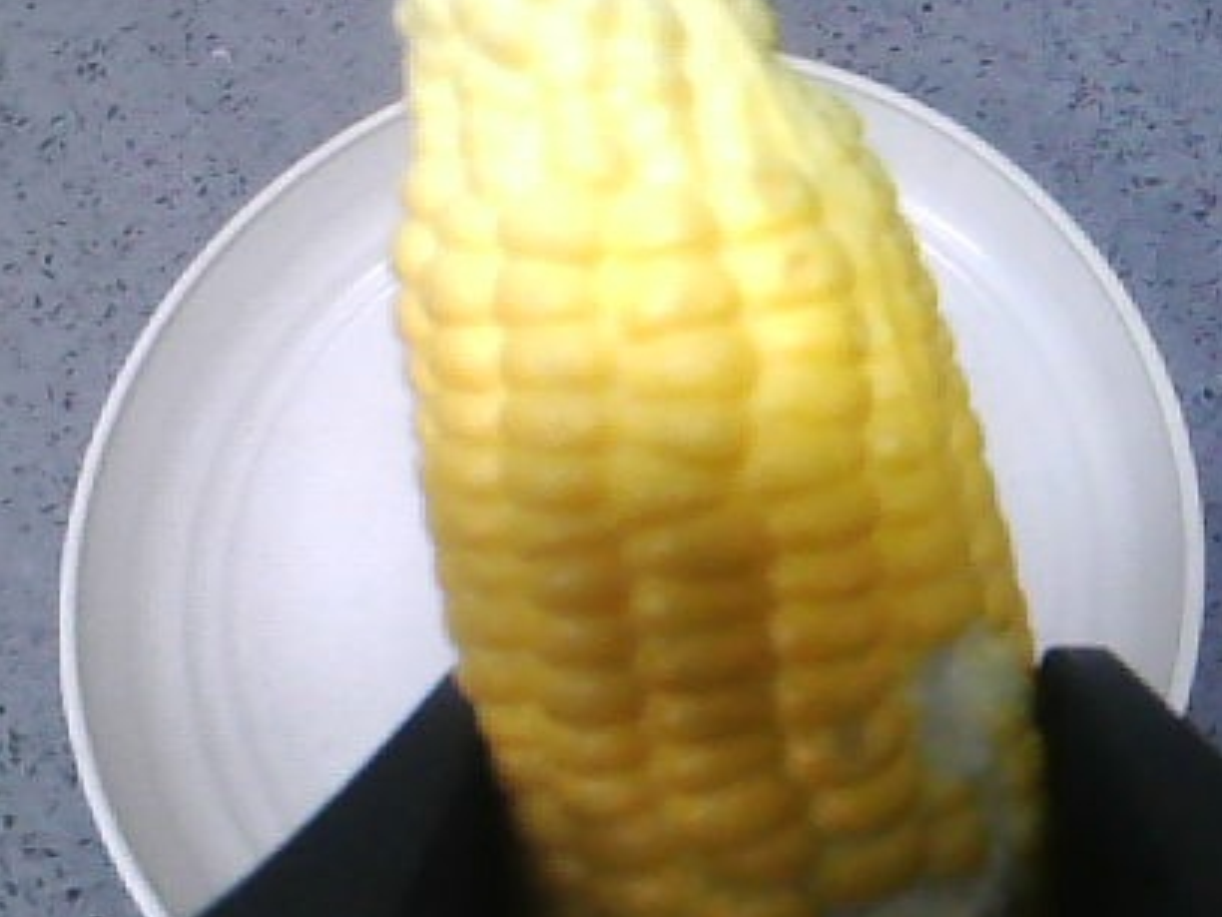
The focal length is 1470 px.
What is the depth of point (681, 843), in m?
0.10
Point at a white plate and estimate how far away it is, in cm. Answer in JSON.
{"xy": [244, 507], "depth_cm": 26.8}
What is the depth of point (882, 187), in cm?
10.1
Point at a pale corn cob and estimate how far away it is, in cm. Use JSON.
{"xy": [663, 418], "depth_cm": 9.1}
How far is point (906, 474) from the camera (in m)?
0.10
